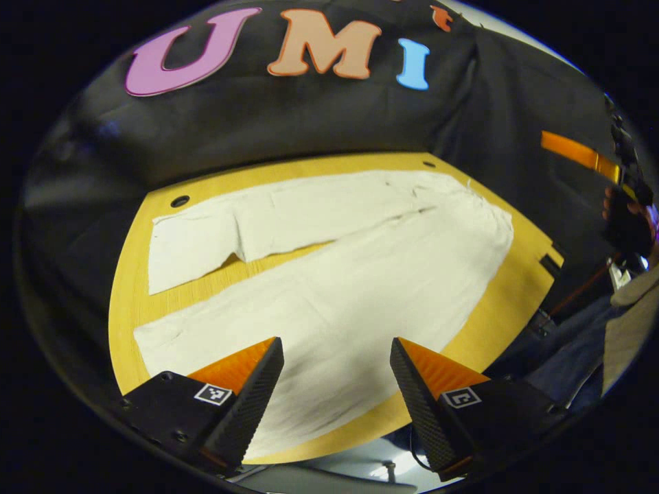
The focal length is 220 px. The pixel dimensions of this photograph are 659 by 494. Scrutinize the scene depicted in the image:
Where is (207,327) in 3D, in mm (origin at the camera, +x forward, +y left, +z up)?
(231, 156, -114)

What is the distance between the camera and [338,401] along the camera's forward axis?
18.2 centimetres

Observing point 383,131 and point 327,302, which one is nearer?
point 327,302

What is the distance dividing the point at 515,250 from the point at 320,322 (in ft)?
1.544

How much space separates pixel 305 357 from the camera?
219mm

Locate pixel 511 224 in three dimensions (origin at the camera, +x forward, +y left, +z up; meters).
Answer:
(0.452, -0.502, 0.074)

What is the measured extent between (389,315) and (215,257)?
280mm

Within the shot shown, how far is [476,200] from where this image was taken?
0.493 meters

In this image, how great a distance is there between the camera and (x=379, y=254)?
347mm

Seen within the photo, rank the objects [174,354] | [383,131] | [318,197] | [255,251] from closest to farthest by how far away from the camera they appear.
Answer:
[174,354], [255,251], [318,197], [383,131]

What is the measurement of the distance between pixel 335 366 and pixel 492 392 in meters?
0.193

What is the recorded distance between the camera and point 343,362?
0.218 metres

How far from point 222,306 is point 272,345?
0.164 metres

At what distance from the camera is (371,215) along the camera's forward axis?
43.3 cm

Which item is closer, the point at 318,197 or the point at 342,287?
the point at 342,287

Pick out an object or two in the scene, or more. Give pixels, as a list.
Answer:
- yellow wooden table [128,274]

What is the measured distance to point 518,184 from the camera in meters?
0.527

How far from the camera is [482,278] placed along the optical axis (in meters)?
0.316
